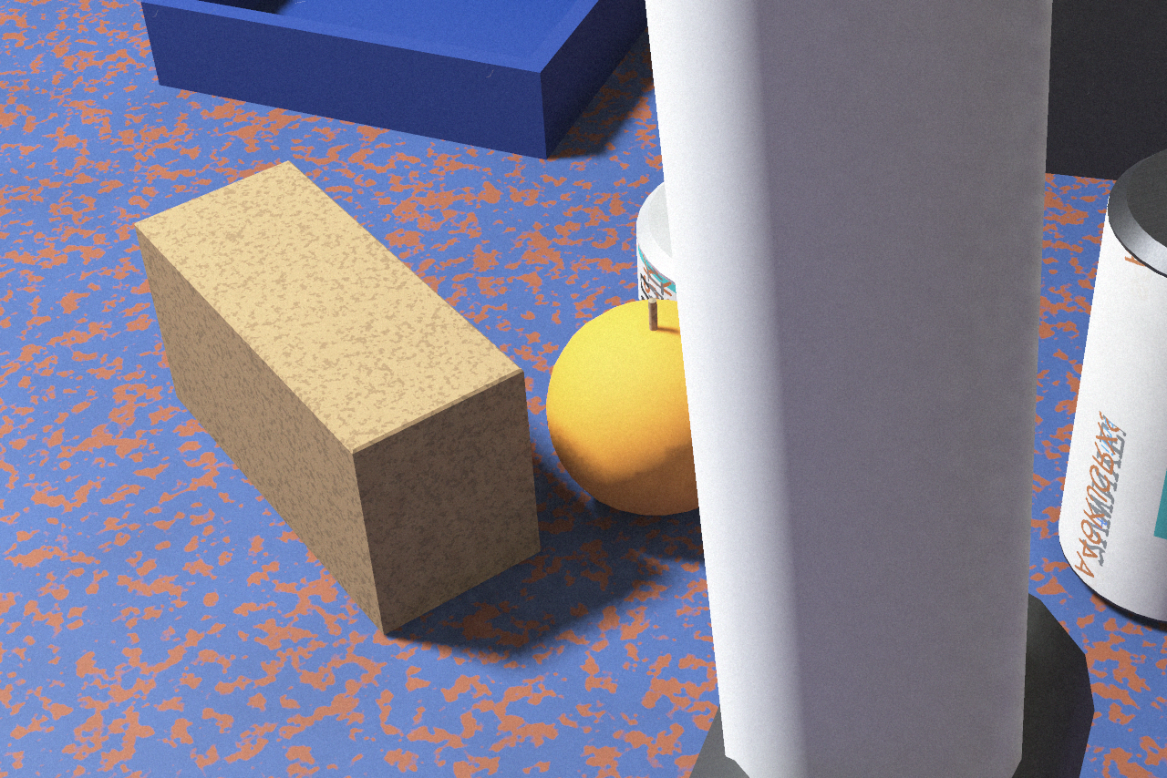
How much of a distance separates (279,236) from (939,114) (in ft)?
1.165

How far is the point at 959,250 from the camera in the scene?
26.3 centimetres

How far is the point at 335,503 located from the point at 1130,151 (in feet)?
1.077

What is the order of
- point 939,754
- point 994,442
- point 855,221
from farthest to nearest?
1. point 939,754
2. point 994,442
3. point 855,221

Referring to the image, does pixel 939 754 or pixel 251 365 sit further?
pixel 251 365

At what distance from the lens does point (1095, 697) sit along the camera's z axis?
0.517 metres

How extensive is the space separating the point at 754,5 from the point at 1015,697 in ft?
0.497

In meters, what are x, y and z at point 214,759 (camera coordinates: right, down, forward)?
(-0.099, 0.099, 0.516)

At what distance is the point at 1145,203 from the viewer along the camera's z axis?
1.573ft

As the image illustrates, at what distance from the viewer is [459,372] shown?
0.523m

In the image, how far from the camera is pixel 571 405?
1.804 feet

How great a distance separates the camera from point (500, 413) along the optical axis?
1.727 feet

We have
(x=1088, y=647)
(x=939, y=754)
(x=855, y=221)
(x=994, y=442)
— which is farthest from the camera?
(x=1088, y=647)

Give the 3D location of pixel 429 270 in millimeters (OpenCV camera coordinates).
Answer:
(-54, -42, 678)

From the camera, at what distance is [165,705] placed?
53.1cm

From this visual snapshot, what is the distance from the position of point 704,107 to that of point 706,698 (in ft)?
0.964

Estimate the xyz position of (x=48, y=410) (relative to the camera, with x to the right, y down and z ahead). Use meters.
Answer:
(-0.174, 0.007, 0.630)

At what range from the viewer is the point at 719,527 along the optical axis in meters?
0.312

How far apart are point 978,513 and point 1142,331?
20.0cm

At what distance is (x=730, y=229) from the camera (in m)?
0.266

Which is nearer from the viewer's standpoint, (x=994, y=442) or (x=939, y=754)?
(x=994, y=442)

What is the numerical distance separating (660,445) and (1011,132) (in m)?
0.289

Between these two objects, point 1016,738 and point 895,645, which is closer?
point 895,645
